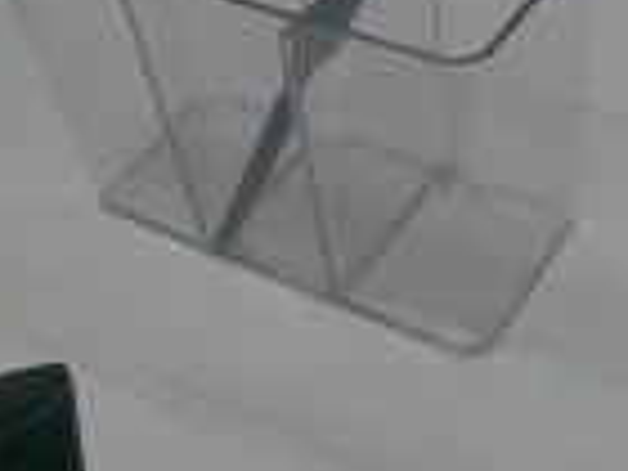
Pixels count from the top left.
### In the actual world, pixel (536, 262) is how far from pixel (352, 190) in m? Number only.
0.060

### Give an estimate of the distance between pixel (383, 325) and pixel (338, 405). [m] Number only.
0.026

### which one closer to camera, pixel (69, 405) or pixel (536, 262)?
pixel (69, 405)

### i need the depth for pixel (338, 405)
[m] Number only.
0.233

